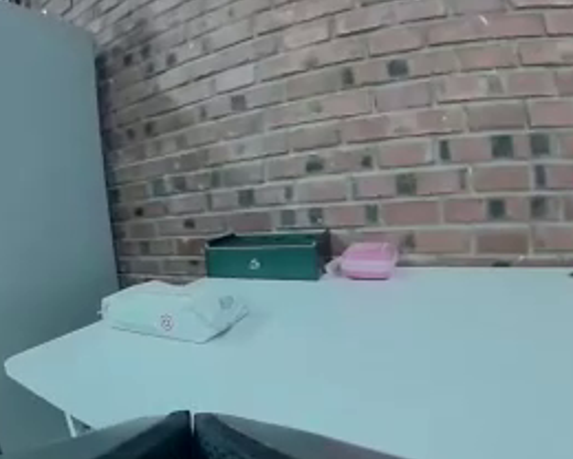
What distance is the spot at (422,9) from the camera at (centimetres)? approx. 67.3 centimetres
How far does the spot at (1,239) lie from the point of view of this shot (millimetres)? approx. 584 millimetres
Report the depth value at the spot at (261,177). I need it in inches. approx. 32.8 inches
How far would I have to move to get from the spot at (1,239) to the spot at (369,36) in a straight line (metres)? approx. 0.966 metres
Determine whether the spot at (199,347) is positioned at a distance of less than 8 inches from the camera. no
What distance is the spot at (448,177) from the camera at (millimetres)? approx. 706 millimetres
